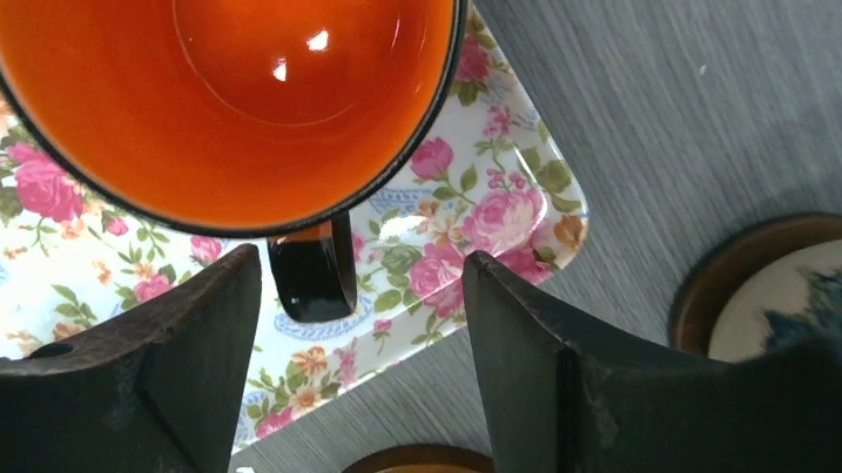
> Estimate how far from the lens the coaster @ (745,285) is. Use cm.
17.5 cm.
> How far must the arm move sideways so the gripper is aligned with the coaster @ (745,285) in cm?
Right: 13.4 cm.
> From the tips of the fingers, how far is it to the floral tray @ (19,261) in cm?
14.6 cm.
